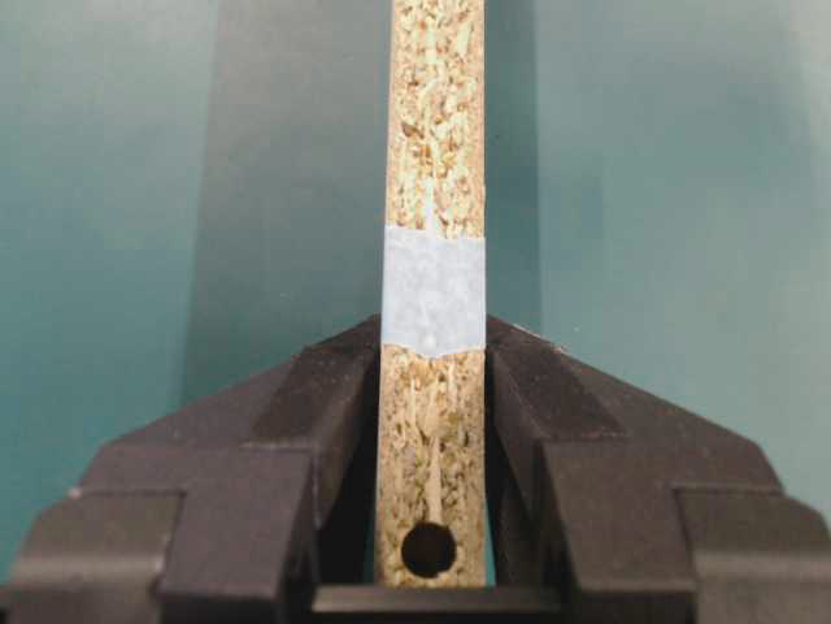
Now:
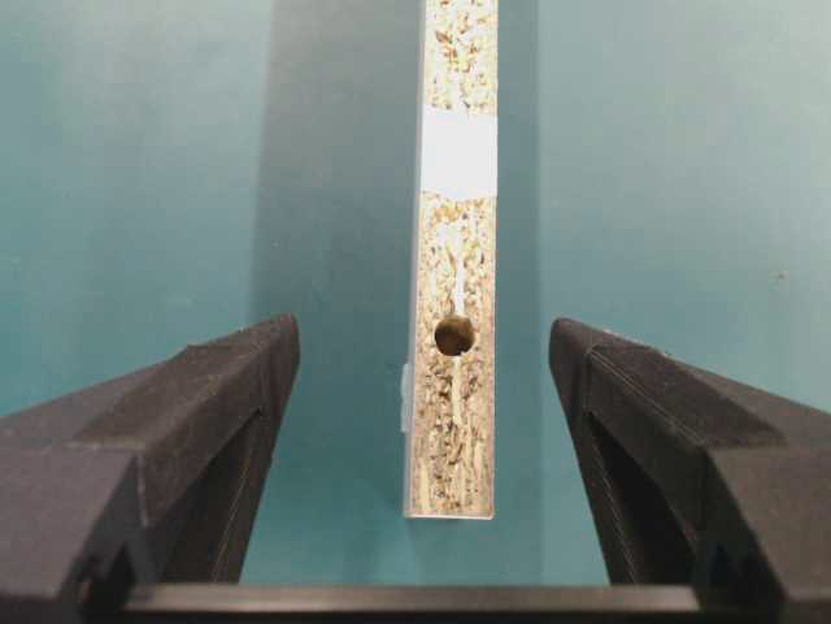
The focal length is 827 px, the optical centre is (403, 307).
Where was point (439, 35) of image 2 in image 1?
[407, 128]
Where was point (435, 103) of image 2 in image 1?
[402, 221]
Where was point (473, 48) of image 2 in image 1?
[452, 144]
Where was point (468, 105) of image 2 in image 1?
[445, 223]
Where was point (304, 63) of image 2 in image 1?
[249, 140]
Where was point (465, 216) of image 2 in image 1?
[443, 379]
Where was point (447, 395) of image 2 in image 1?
out of view
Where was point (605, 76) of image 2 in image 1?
[621, 150]
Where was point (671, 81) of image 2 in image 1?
[702, 155]
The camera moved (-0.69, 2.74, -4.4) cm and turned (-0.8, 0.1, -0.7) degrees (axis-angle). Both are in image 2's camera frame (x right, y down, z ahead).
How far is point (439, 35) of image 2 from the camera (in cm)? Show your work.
In image 1: (407, 128)
Lens distortion: small
Without the rotation = (407, 128) rotated by (0.8, -0.1, 0.7) degrees = (408, 116)
Shift in y = 116 − 35 = 81 px
Pixels from centre = 116 − 307 = -191 px
Depth = (focal length × move down − pixels from centre × move ahead) / shift = (827 × 2.74 − (-191) × (-4.4)) / 81 = (2265.98 − 840.4) / 81 = 1425.58 / 81 = 17.6 cm
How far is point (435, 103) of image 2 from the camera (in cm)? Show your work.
In image 1: (402, 221)
Lens distortion: small
Without the rotation = (402, 221) rotated by (0.8, -0.1, 0.7) degrees = (402, 209)
Shift in y = 209 − 103 = 106 px
Pixels from centre = 209 − 307 = -98 px
Depth = (focal length × move down − pixels from centre × move ahead) / shift = (827 × 2.74 − (-98) × (-4.4)) / 106 = (2265.98 − 431.2) / 106 = 1834.78 / 106 = 17.3 cm
